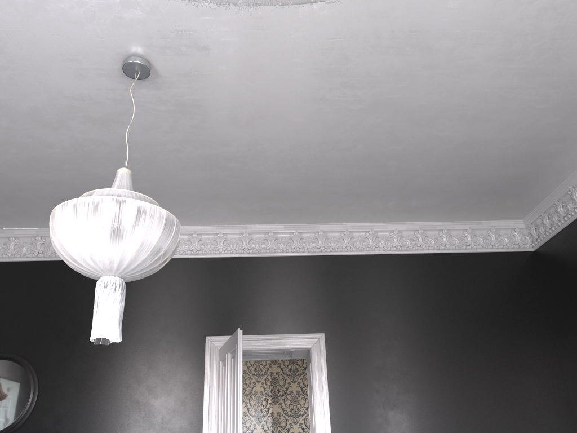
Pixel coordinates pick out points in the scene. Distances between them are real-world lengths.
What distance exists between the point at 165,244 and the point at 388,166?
288 cm

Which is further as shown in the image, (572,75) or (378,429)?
(378,429)

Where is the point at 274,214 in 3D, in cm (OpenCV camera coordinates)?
(-18, -15, 609)

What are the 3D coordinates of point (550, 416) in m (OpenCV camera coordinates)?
(2.95, 2.14, 5.63)

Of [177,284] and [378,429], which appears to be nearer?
[378,429]

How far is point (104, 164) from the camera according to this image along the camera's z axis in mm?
4938

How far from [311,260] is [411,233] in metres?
1.36

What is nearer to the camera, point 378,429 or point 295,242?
point 378,429

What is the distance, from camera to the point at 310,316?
6.00 m

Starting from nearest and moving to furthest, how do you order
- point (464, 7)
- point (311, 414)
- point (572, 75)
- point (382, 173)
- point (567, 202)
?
point (464, 7), point (572, 75), point (382, 173), point (567, 202), point (311, 414)

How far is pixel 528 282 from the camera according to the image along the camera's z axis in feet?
20.6

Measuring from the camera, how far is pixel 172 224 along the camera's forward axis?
9.93ft

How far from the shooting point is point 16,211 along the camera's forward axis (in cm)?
578

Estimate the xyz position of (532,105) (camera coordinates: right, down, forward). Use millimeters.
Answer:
(2109, -1045, 4323)

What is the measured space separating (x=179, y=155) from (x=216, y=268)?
6.03 ft

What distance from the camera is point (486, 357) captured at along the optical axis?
5877 millimetres

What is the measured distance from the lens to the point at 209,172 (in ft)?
16.8

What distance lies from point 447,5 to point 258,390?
12475 mm

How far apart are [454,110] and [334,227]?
244 centimetres

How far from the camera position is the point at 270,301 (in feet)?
19.9

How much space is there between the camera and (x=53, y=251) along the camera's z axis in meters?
6.17

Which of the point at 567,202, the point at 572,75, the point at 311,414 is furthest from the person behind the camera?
the point at 311,414

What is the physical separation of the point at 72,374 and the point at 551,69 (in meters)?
5.60
